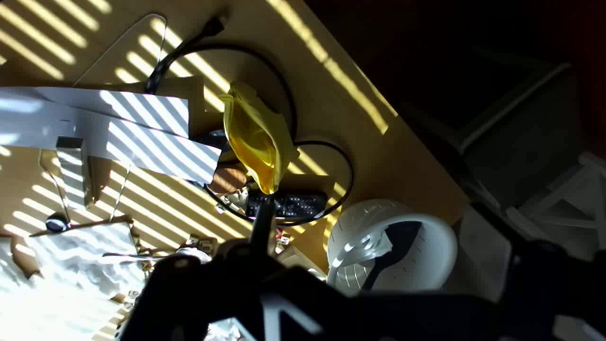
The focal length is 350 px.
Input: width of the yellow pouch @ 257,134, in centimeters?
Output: 9.8 cm
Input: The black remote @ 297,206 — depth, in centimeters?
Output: 67.7 cm
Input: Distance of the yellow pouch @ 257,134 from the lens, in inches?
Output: 22.5 in
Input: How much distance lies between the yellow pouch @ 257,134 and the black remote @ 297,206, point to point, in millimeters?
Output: 178 mm
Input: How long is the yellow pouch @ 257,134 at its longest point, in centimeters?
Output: 15.1 cm
